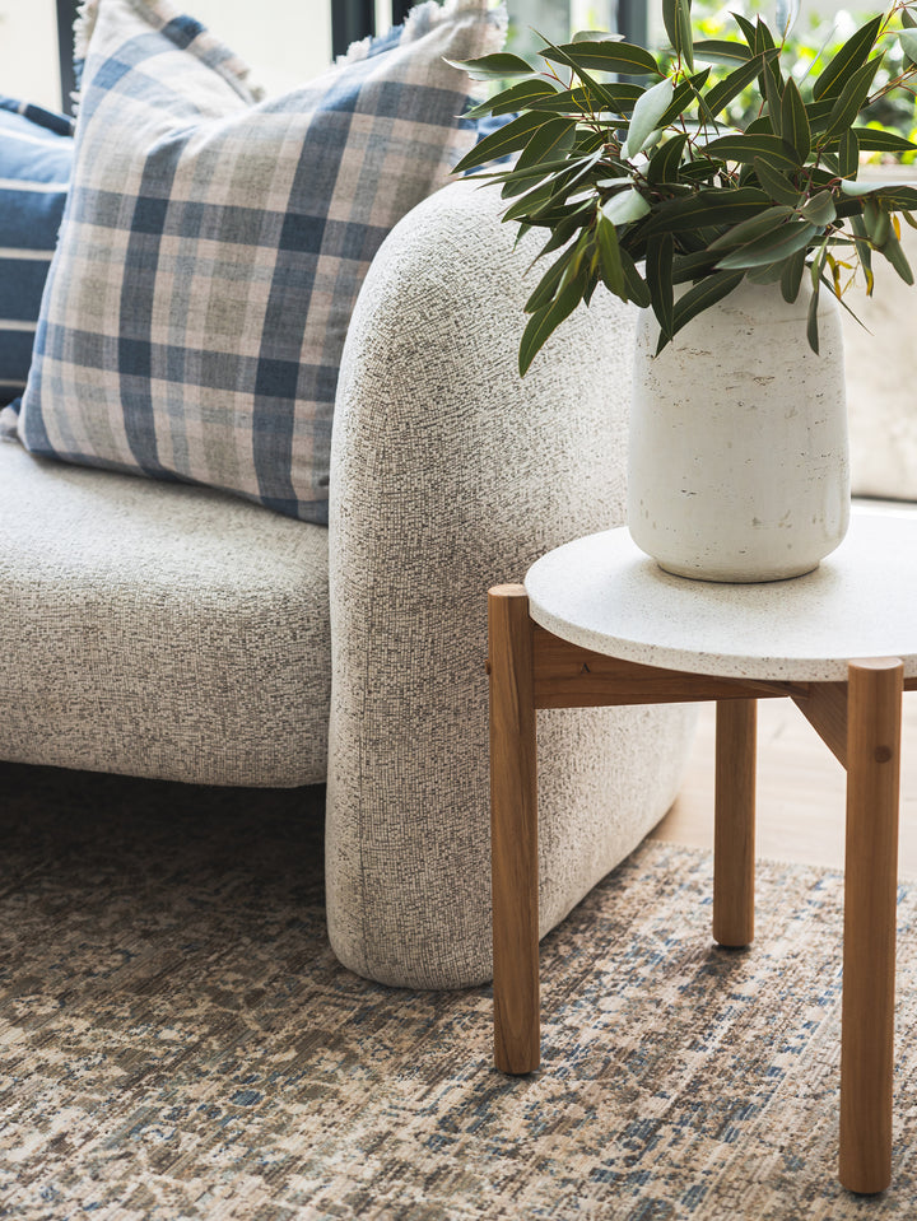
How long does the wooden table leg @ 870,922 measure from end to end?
0.43 m
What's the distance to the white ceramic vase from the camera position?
1.82 m
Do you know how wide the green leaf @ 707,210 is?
0.03 m
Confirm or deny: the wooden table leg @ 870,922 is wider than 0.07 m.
no
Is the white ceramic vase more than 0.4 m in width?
no
